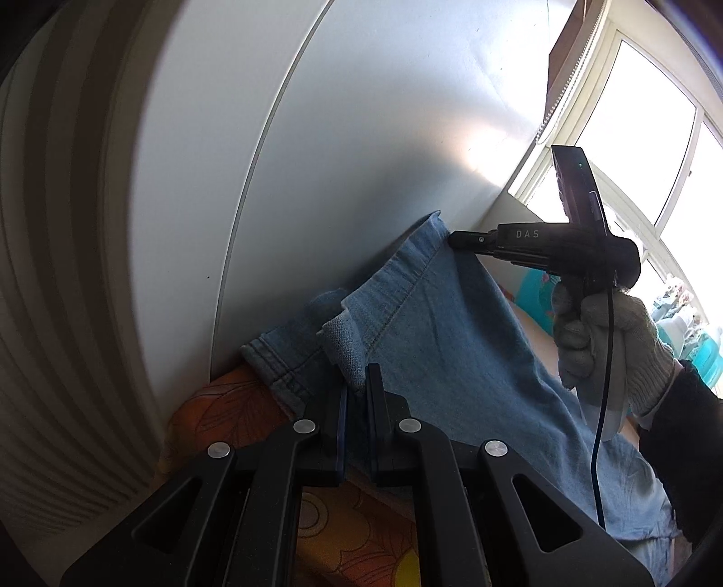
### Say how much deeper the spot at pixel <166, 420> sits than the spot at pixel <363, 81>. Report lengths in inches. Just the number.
1.2

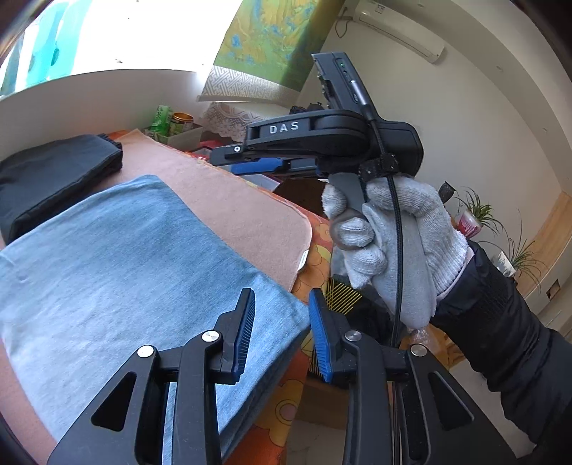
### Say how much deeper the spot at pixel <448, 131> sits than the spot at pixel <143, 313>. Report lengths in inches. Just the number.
54.5

